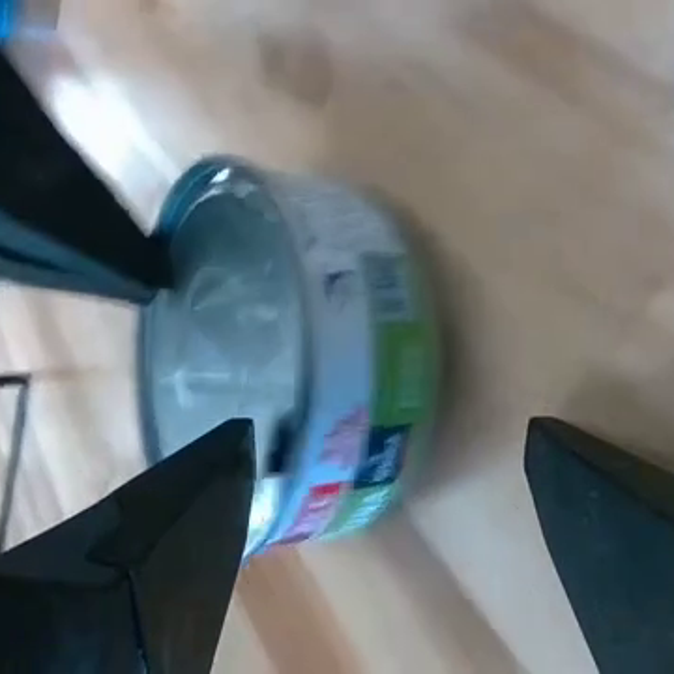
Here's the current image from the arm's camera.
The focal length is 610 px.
### Quick one: lateral offset from the jaws to the green-labelled tuna tin near (287, 343)?
Looks like 2.0 centimeters to the left.

### Robot, how far forward along the gripper's pointing direction is the green-labelled tuna tin near (287, 343) from your fingertips?
The green-labelled tuna tin near (287, 343): 0.9 centimeters.

